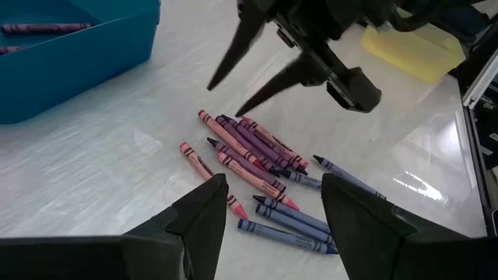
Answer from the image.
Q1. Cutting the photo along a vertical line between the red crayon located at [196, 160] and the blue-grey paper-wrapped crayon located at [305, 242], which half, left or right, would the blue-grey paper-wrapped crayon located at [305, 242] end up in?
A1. right

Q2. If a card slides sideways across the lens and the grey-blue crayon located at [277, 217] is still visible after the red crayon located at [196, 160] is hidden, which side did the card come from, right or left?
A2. left

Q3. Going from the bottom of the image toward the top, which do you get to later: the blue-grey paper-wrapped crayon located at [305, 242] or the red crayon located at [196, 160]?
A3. the red crayon

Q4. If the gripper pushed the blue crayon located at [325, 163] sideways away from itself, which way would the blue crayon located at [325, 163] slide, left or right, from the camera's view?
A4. right

